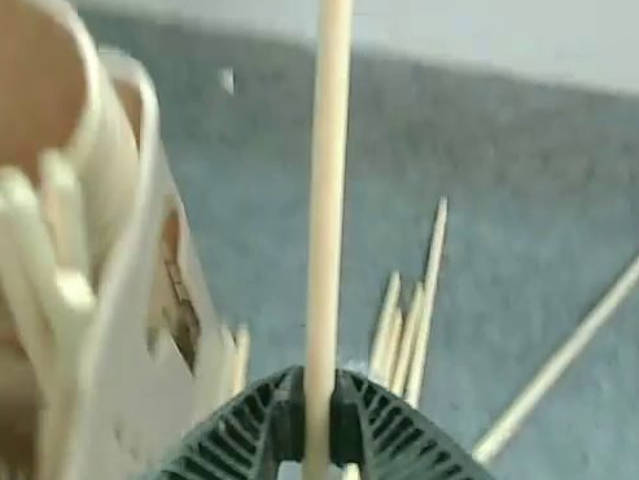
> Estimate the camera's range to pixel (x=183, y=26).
0.406 meters or so.
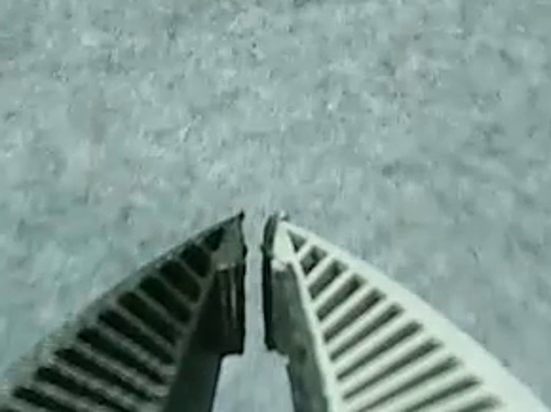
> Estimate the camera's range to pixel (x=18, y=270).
0.214 meters or so.
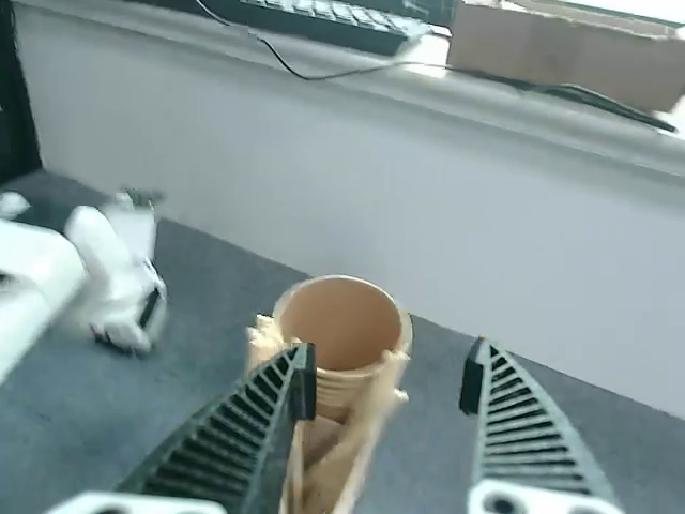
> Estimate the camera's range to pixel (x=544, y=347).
0.519 meters or so.
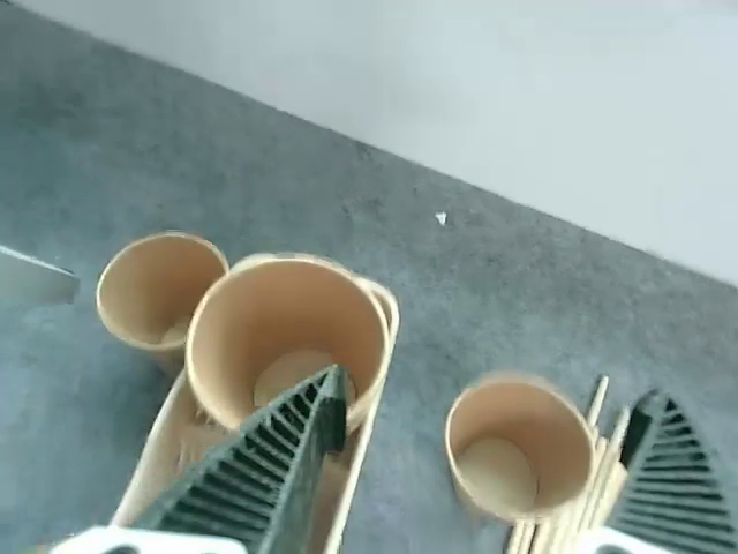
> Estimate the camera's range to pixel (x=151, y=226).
0.405 meters or so.
